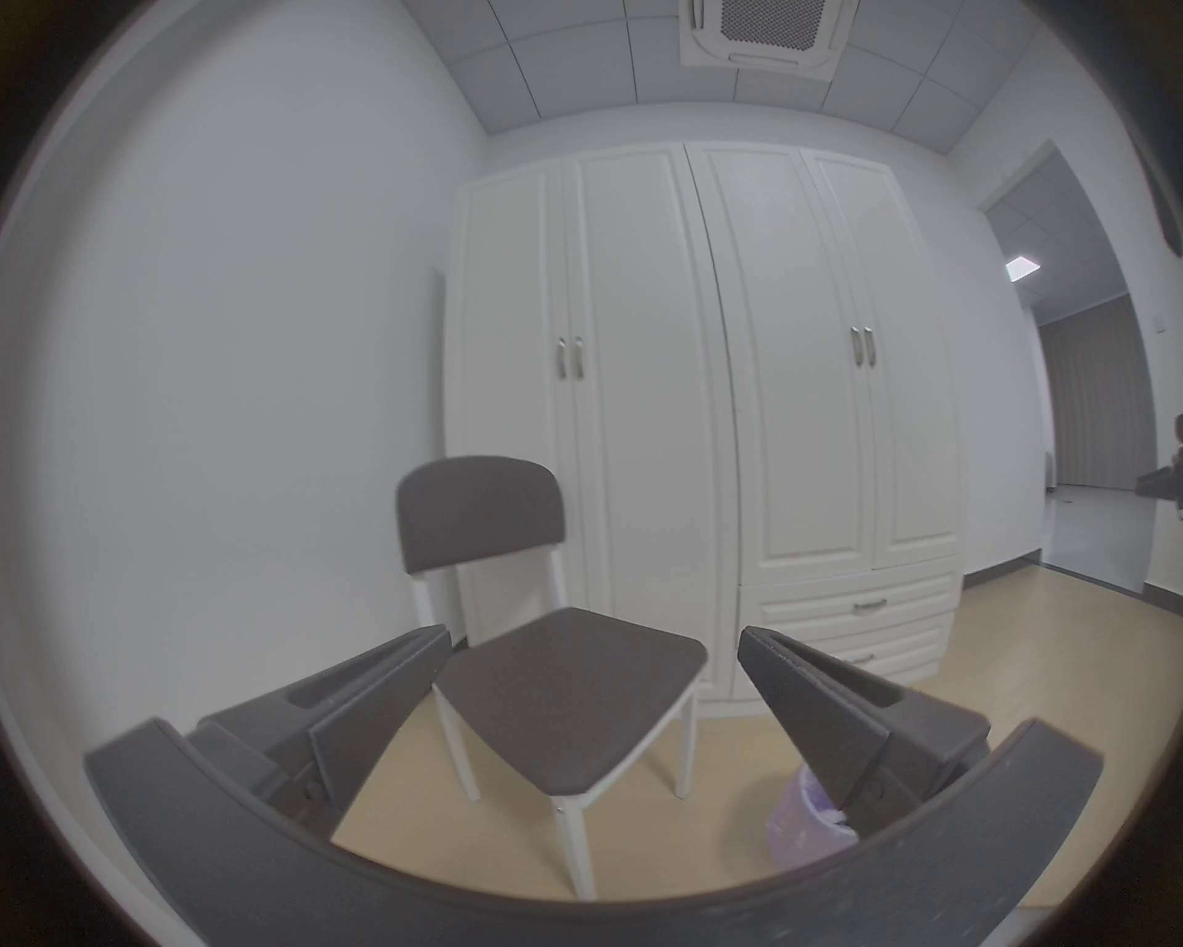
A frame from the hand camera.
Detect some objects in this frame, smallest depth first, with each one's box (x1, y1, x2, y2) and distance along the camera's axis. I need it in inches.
dark brown chair: [397, 456, 707, 900], 16.2 in
white wardrobe: [444, 142, 964, 713], 28.9 in

